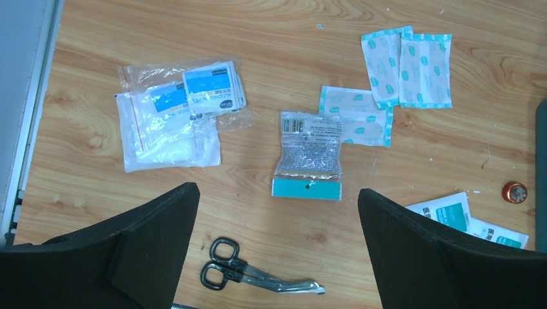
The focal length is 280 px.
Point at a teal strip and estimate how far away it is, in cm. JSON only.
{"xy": [288, 188], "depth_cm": 31.8}
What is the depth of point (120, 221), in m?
0.091
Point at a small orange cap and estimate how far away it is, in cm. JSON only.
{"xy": [513, 191], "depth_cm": 32.8}
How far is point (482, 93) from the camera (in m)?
0.330
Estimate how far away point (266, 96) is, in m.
0.321
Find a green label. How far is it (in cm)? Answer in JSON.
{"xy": [451, 217], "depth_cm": 32.8}
